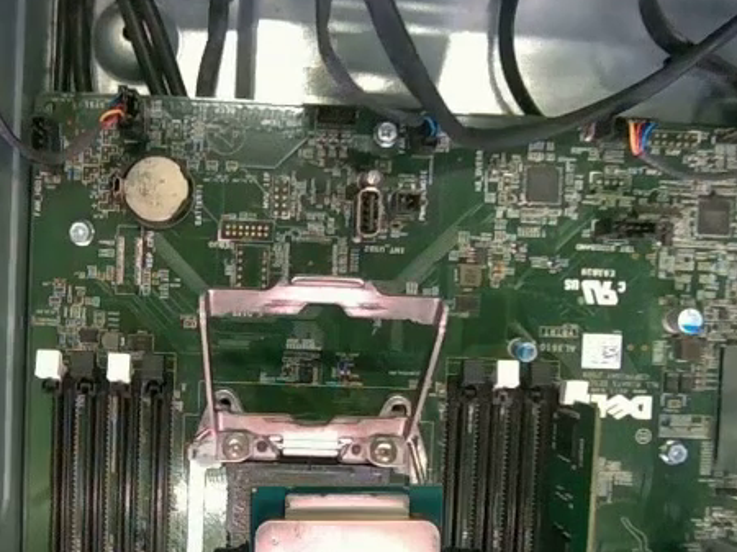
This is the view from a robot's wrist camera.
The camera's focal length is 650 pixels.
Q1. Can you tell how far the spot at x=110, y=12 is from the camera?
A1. Around 218 millimeters

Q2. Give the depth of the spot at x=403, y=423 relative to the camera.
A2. Around 198 millimeters

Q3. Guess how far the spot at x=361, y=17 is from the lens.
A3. Around 228 millimeters

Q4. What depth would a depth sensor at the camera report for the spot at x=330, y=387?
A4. Around 208 millimeters

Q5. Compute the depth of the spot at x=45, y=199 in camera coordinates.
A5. Around 199 millimeters

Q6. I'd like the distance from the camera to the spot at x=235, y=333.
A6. Around 205 millimeters

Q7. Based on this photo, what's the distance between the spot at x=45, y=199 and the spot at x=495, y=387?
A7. Around 153 millimeters

